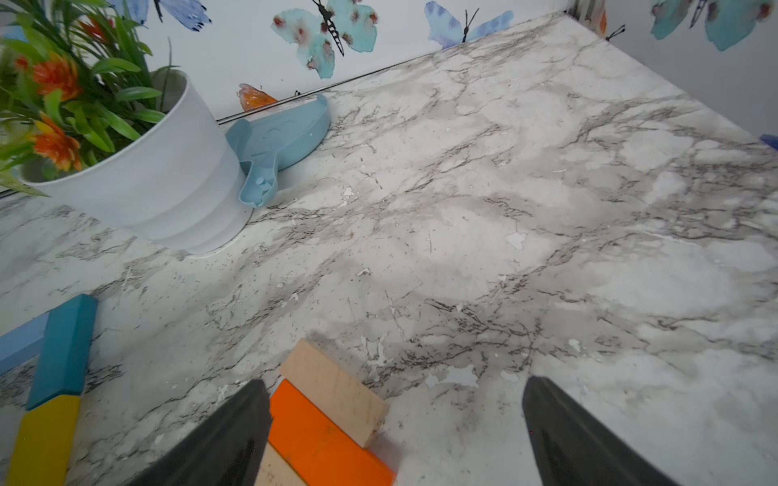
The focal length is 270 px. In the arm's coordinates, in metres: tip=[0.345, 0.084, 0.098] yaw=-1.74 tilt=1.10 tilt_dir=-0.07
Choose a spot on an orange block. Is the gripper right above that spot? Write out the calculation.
Orange block: at (320, 434)
Where the gripper would land: (420, 422)
Error right in the picture ≈ -0.059 m
Error up in the picture ≈ -0.006 m
Picture right, in the arm's axes = (cos(yaw), sin(yaw)) = (cos(-1.74), sin(-1.74)) = (-0.168, -0.986)
Picture up, in the arm's axes = (-sin(yaw), cos(yaw)) = (0.986, -0.168)
Move = error right × picture right + error up × picture up = -0.059 × (-0.168, -0.986) + (-0.006) × (0.986, -0.168) = (0.004, 0.059) m
Target = tip + move = (0.345, 0.084) + (0.004, 0.059) = (0.349, 0.143) m
Length of the move = √(0.004² + 0.059²) = 0.059 m
Lined up (within 0.02 m)? 0.059 ≥ 0.02, so no
